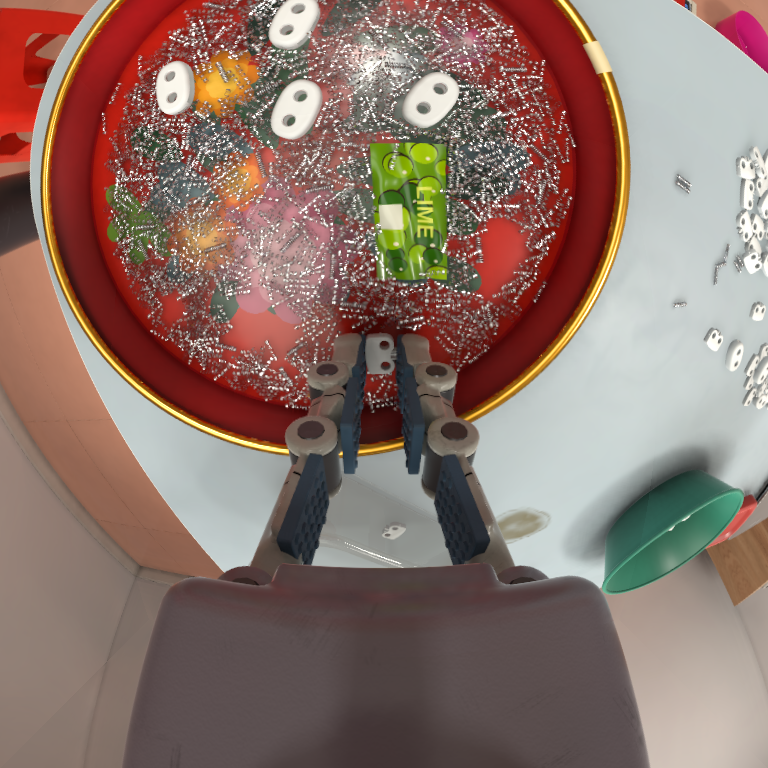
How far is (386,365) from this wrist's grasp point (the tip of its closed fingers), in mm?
24

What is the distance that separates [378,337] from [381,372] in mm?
17

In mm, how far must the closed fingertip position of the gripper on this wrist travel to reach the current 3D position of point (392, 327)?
26

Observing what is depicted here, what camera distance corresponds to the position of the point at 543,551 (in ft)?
0.933

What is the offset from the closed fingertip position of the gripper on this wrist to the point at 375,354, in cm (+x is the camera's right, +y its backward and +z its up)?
(-0.3, -1.1, 1.1)

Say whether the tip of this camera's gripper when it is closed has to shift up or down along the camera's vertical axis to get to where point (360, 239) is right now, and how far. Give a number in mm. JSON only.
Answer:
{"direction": "up", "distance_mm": 55}

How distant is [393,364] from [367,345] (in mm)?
15

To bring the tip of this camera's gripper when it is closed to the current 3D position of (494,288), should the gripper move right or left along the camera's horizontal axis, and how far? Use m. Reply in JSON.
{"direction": "right", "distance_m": 0.049}

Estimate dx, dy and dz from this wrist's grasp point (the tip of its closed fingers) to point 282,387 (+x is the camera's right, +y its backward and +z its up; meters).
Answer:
(-0.050, -0.029, -0.004)

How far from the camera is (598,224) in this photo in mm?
110

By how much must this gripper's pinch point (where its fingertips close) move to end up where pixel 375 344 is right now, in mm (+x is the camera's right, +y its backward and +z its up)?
(-3, -8, 15)

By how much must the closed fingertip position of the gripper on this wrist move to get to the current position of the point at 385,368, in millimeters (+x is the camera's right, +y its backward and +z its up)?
(2, -17, 5)

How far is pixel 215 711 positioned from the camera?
27 millimetres

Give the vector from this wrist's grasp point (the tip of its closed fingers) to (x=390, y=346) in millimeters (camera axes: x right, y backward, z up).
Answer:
(4, -9, 14)

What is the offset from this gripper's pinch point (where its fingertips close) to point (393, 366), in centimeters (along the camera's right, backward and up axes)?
(0.5, -1.4, 0.5)

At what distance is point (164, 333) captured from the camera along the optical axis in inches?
5.92

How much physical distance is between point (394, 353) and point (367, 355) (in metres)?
0.012

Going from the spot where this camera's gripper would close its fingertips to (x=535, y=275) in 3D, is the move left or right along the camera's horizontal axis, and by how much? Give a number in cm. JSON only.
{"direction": "right", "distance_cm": 6.6}

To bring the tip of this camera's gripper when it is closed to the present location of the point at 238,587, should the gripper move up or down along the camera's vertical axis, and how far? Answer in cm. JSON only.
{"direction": "down", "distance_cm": 3.5}

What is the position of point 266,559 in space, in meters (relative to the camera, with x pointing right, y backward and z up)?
(-0.026, -0.069, -0.040)
